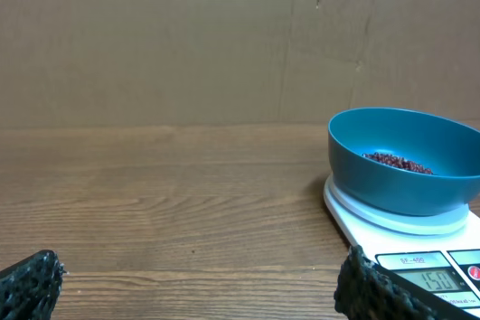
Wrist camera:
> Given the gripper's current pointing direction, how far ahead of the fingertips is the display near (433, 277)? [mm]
That'd be 122mm.
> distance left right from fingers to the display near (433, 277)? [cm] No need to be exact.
21cm right, roughly.
